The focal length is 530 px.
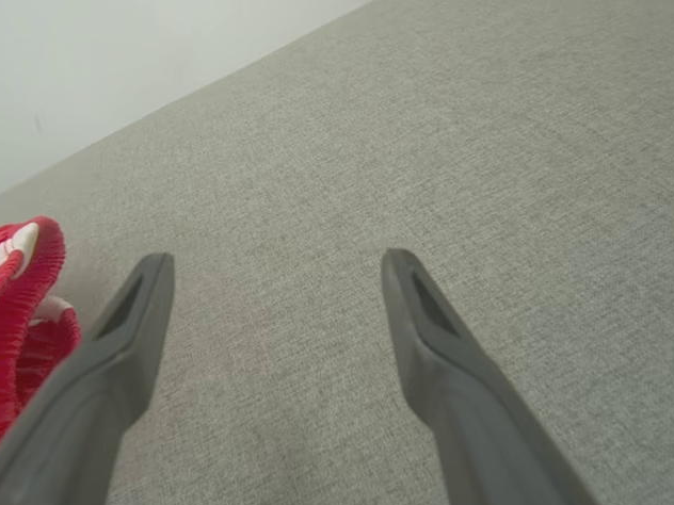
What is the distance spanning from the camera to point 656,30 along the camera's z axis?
269 mm

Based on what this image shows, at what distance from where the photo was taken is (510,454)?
0.067 meters

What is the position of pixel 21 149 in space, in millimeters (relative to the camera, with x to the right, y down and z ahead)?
(-377, -124, 595)

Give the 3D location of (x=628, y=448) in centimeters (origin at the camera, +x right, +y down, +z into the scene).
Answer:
(7.6, 5.1, 13.8)

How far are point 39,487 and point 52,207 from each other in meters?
0.326

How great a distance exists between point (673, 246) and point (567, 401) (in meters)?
0.067

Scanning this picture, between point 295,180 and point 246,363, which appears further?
point 295,180

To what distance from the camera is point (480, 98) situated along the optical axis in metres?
0.267

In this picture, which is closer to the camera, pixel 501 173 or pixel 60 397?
pixel 60 397

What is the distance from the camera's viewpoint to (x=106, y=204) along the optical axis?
0.311 metres

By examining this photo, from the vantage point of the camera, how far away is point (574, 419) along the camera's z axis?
0.482 feet

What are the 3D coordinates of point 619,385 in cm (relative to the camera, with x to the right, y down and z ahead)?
(7.9, 3.7, 15.0)

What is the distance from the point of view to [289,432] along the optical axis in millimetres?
166

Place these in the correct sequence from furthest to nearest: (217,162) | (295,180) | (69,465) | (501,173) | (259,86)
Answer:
(259,86)
(217,162)
(295,180)
(501,173)
(69,465)

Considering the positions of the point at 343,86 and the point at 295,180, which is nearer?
the point at 295,180

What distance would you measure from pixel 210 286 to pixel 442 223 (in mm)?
101

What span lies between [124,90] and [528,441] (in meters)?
0.636

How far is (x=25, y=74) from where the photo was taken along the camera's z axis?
1.824 feet

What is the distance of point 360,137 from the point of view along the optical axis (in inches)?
10.71

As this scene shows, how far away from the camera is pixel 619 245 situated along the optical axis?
0.594ft

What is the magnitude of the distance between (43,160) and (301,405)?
0.579 metres

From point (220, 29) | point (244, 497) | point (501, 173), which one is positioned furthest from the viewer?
point (220, 29)

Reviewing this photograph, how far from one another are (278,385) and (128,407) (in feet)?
0.322
